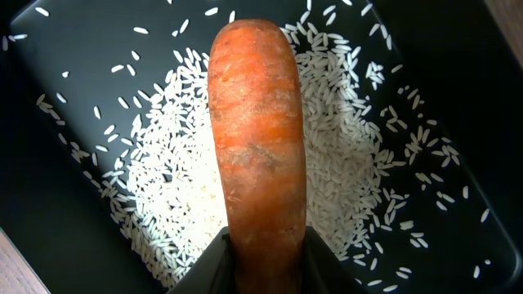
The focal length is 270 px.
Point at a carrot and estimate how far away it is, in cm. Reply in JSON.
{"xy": [257, 130], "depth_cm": 7.3}
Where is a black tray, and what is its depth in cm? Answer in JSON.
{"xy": [49, 203], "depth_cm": 12.1}
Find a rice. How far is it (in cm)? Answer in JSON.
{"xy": [343, 163], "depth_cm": 12.8}
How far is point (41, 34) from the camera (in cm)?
13.1
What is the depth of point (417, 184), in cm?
12.8
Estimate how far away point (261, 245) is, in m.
0.077
